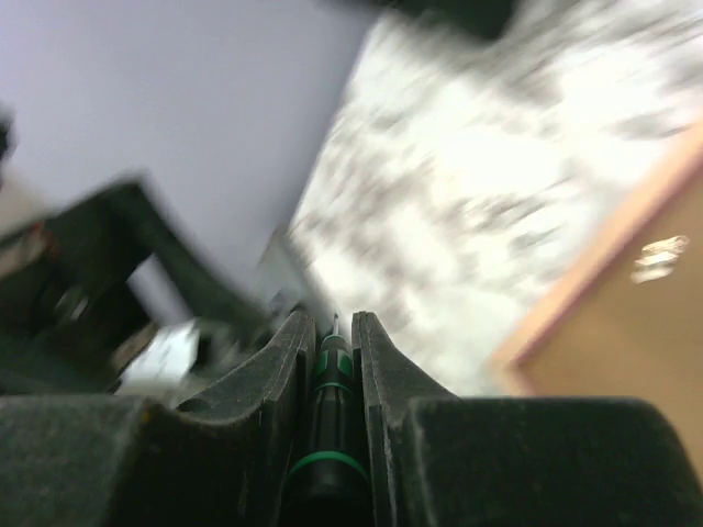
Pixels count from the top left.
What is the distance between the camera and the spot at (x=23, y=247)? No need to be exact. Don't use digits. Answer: Two hundred nineteen millimetres.
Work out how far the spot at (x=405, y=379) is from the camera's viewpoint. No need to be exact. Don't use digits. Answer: Eighty-seven millimetres.
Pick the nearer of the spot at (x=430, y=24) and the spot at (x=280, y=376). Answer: The spot at (x=280, y=376).
